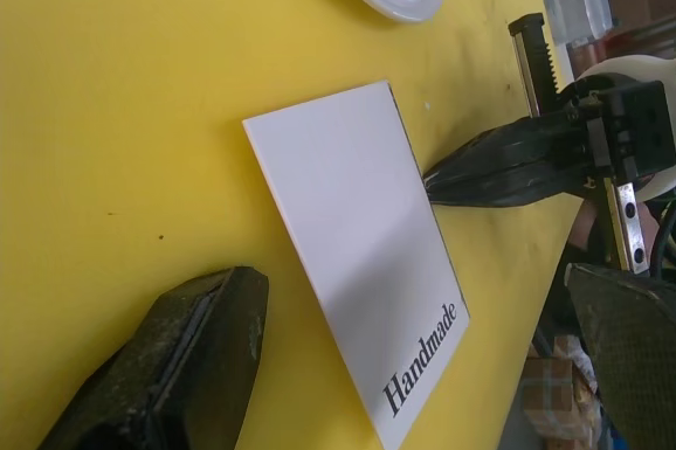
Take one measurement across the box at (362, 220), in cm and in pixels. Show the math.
Real size ≈ 8.2 cm
Opposite edges: (314, 100), (431, 392)
Apparent size = sqrt((431 - 314)^2 + (392 - 100)^2) = 315 px
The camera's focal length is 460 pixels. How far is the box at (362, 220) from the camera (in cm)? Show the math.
Distance = focal length * real size / apparent size = 460 * 8.2 / 315 = 12.0 cm
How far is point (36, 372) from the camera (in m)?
0.067
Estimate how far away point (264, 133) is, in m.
0.094
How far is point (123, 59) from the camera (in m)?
0.081
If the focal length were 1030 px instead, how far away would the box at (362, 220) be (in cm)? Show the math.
Distance = focal length * real size / apparent size = 1030 * 8.2 / 315 = 26.8 cm
